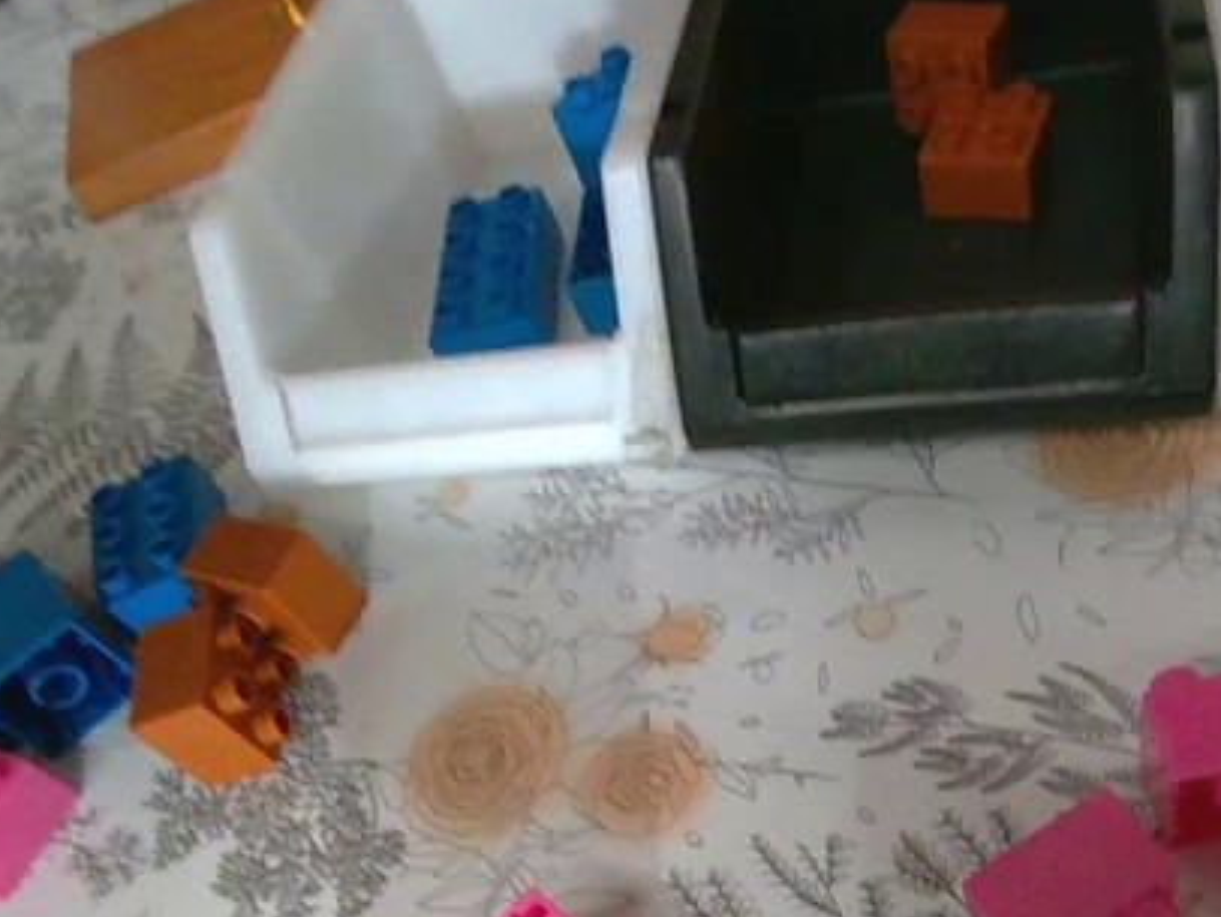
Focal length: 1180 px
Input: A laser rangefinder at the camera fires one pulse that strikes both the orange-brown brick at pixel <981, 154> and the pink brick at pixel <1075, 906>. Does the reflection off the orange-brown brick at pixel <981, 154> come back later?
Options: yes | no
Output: yes
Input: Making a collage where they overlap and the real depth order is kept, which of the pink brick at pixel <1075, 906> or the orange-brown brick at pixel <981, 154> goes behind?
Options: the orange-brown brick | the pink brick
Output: the orange-brown brick
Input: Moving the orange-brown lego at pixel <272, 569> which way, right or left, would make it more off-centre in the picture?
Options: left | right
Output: left
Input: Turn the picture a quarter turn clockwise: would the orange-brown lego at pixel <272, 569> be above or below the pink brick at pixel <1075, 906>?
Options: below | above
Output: above
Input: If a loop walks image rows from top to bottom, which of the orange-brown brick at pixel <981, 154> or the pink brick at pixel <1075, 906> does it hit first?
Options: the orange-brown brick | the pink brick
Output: the orange-brown brick
